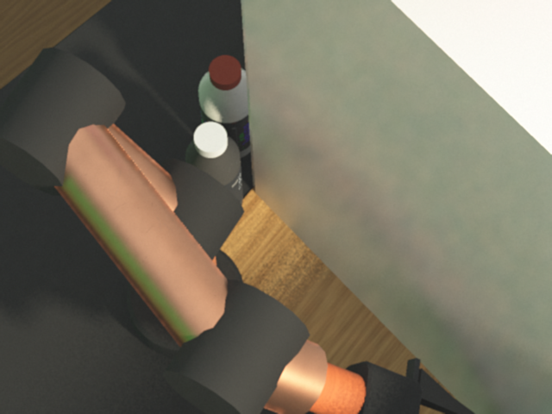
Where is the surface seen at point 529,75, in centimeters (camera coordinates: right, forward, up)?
(16.8, 139.9, 8.7)

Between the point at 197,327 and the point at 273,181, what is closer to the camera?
the point at 197,327

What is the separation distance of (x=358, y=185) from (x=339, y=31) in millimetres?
247

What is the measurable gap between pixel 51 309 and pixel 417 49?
0.68m

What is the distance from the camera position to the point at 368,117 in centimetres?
162.6

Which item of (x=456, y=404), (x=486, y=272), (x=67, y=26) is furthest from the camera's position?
(x=67, y=26)

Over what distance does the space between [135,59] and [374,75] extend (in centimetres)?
60.5

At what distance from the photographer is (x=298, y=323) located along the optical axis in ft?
5.61

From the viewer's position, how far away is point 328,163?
5.884 ft

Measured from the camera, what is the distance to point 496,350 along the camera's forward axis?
5.810 ft

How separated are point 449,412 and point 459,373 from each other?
63mm

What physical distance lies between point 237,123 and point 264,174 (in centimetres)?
5.6

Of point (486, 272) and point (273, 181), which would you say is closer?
point (486, 272)

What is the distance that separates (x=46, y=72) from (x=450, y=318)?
405mm

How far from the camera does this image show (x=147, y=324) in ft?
6.46

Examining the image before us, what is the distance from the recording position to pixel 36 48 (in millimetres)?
3149

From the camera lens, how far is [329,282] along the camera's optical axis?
2.02 meters

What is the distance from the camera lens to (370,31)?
149.4cm

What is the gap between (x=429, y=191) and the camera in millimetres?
1629

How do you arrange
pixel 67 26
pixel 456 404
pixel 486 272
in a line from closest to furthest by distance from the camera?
pixel 486 272
pixel 456 404
pixel 67 26

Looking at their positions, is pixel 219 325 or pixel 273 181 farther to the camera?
pixel 273 181

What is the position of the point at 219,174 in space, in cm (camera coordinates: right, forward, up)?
(-5.2, 194.3, 3.0)

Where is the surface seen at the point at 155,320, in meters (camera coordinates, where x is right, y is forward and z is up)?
(-0.113, 1.972, -0.106)
